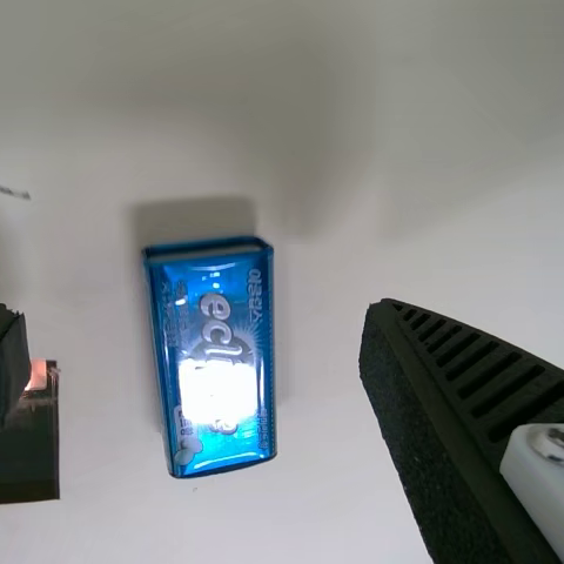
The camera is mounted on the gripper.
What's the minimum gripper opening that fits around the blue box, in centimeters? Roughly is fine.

4 centimetres

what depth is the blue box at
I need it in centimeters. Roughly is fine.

15 centimetres

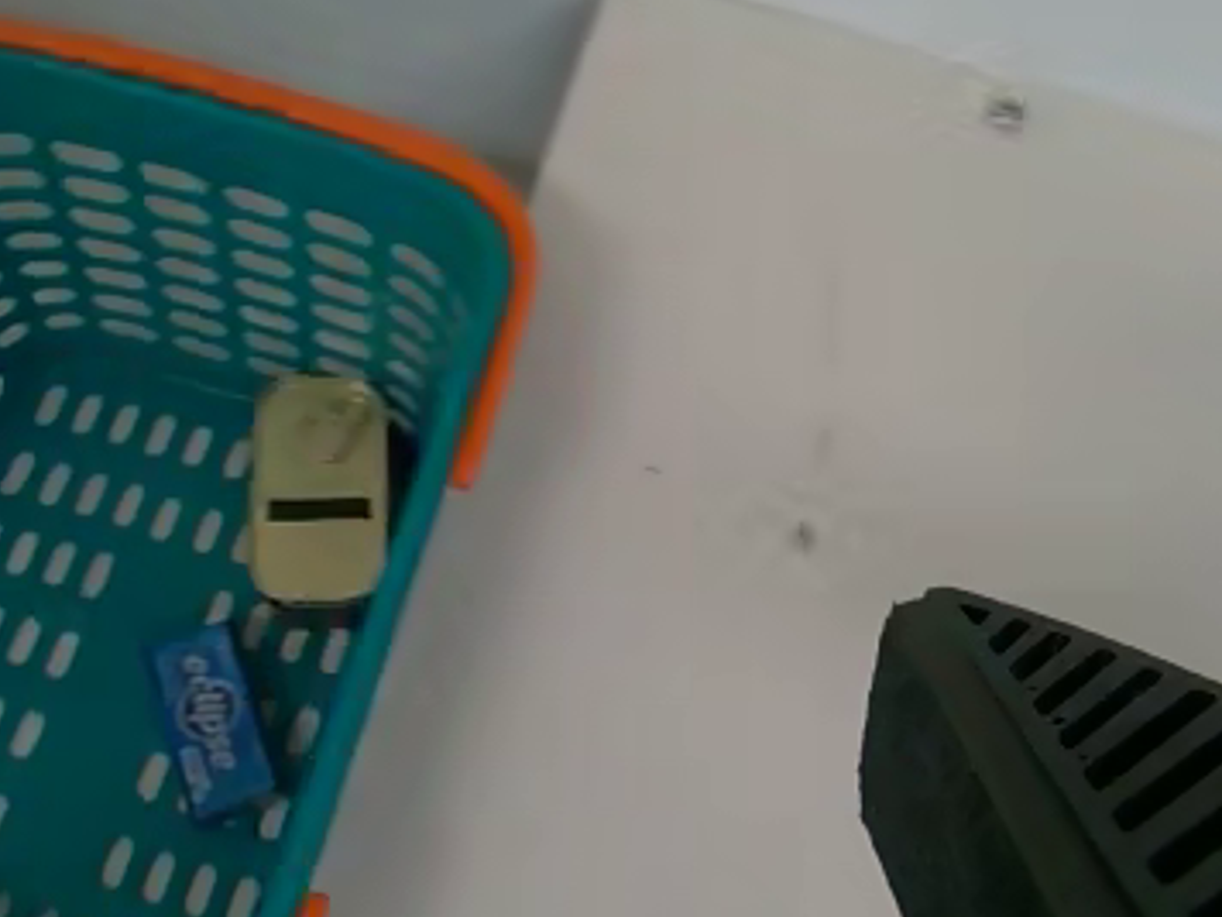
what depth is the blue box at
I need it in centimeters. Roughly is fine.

55 centimetres

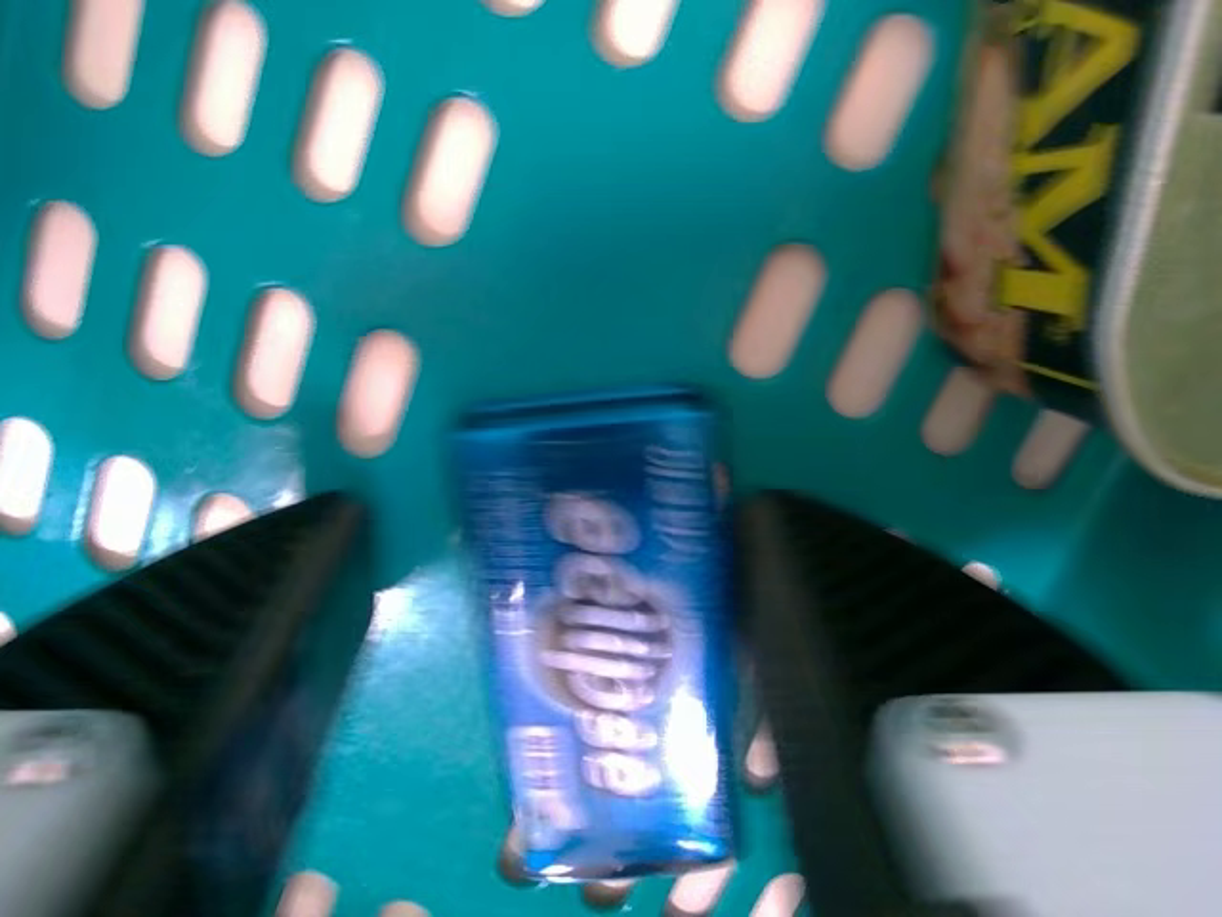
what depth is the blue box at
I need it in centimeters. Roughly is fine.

12 centimetres

